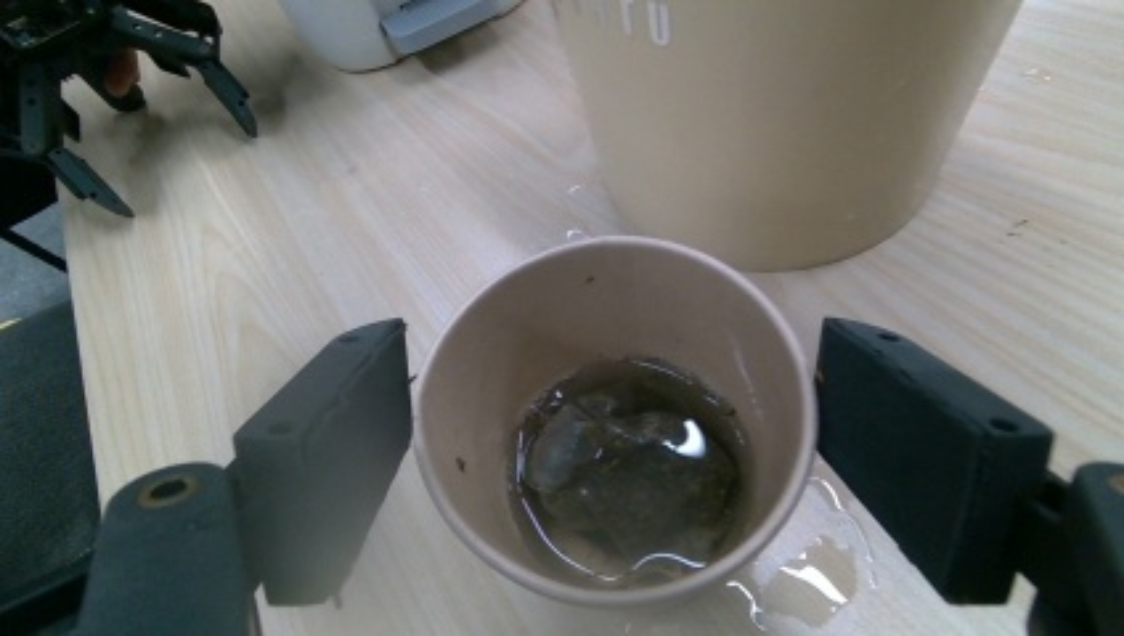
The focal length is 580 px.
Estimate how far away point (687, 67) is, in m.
0.153
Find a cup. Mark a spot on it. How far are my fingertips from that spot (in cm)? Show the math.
Where the fingertips would meet: pixel (606, 350), depth ~ 11.2 cm
Cup: pixel (618, 298), depth ~ 13.8 cm
Forward = object depth - fingertip depth = 13.8 - 11.2 = 2.6 cm
Right of the fingertips ~ 0.5 cm
Down from the fingertips ~ -1.1 cm
Distance = sqrt(forward**2 + right**2 + down**2) = sqrt(2.6**2 + 0.5**2 + (-1.1)**2) = 2.9 cm
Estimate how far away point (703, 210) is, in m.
0.197
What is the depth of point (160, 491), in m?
0.062
